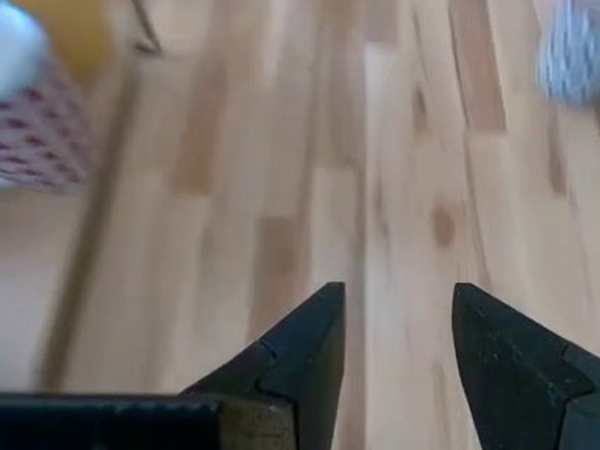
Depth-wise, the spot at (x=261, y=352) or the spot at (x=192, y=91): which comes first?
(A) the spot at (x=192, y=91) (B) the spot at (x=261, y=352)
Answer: (B) the spot at (x=261, y=352)
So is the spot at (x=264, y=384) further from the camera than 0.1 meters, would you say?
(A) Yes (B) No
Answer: (B) No
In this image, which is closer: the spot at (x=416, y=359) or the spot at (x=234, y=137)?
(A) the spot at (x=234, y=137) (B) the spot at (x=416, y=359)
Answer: (B) the spot at (x=416, y=359)
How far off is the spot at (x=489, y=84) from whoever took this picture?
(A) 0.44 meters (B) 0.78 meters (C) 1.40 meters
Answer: (A) 0.44 meters
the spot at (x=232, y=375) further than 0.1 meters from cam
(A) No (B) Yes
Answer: (A) No
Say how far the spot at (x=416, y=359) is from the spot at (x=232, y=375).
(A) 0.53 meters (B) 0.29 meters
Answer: (B) 0.29 meters
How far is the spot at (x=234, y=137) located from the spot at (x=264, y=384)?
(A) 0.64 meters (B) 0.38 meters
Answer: (B) 0.38 meters
